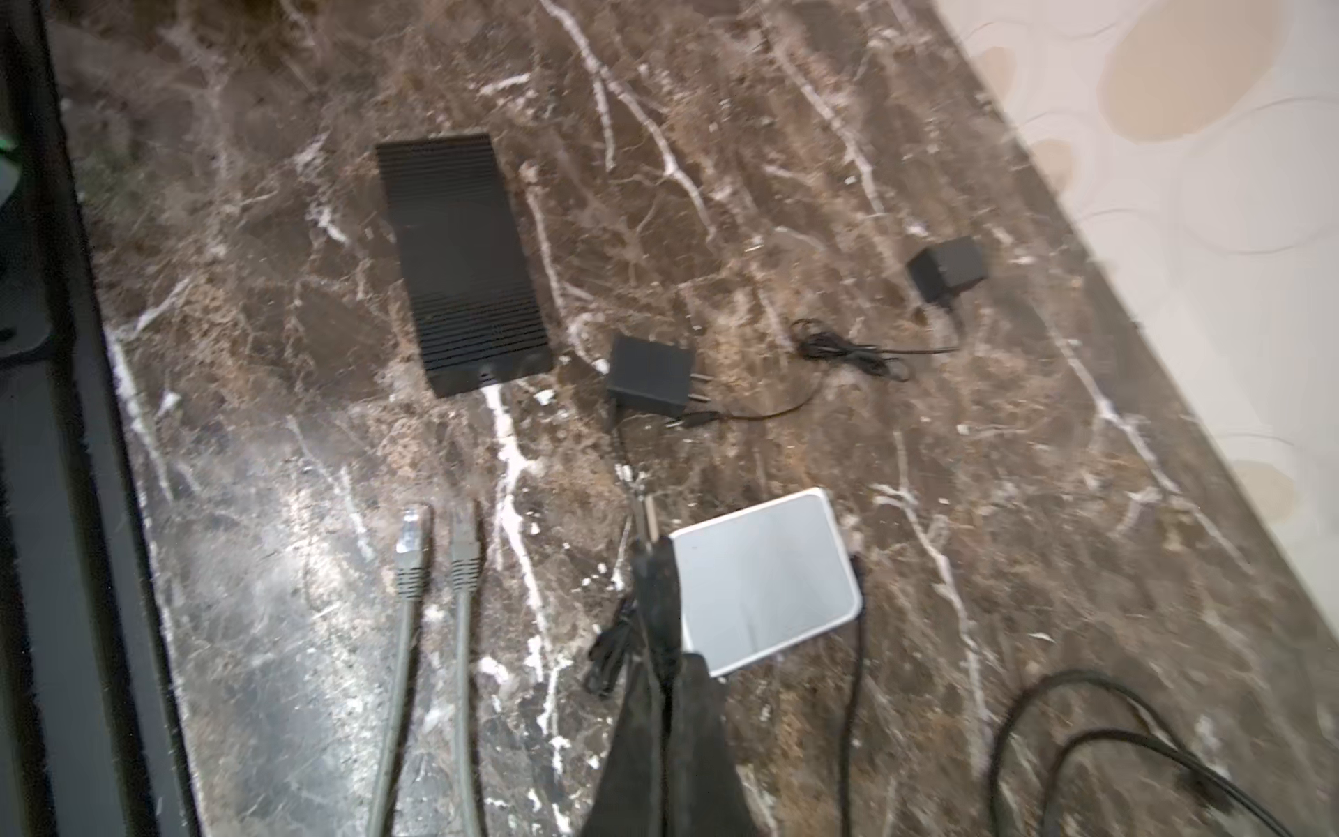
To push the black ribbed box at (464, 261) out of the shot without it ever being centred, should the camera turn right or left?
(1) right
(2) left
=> 1
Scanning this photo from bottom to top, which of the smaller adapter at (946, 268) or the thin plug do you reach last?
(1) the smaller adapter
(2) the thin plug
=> 1
